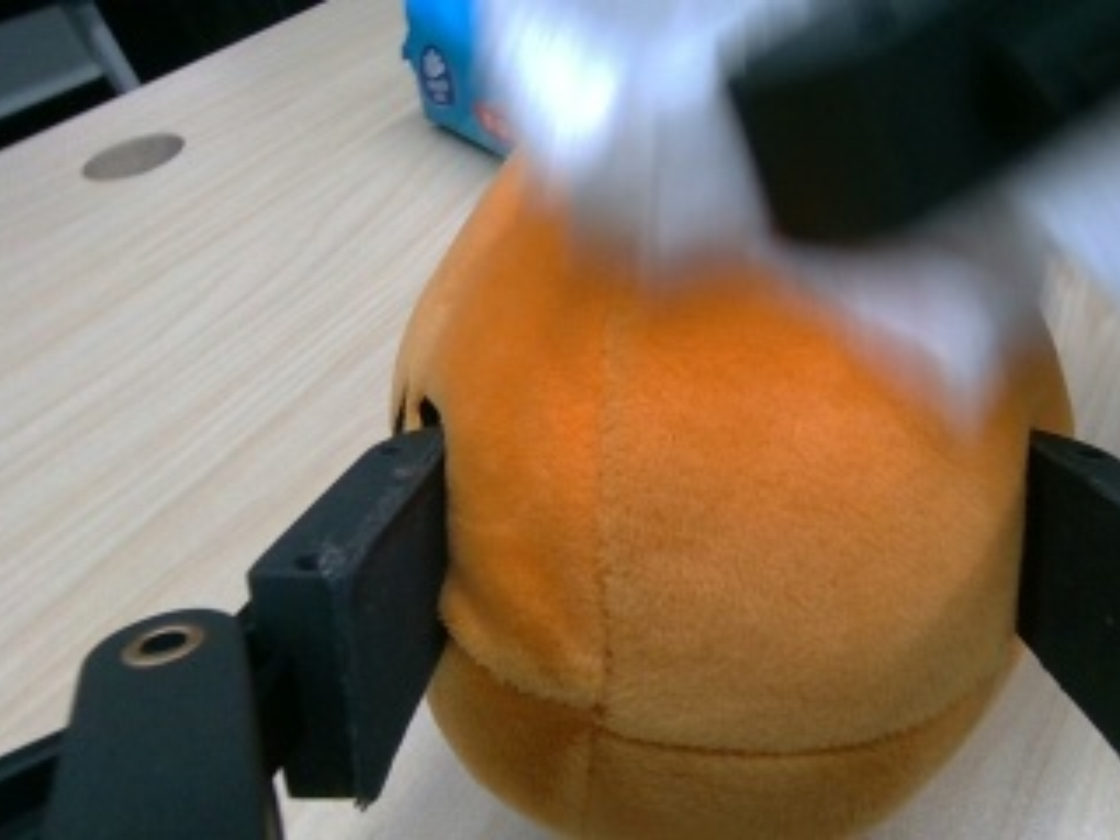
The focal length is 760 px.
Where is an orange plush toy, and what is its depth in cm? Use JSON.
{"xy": [729, 603], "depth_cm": 7.4}
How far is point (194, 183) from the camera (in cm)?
35.9
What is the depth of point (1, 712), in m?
0.180
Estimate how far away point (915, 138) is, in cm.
5.9
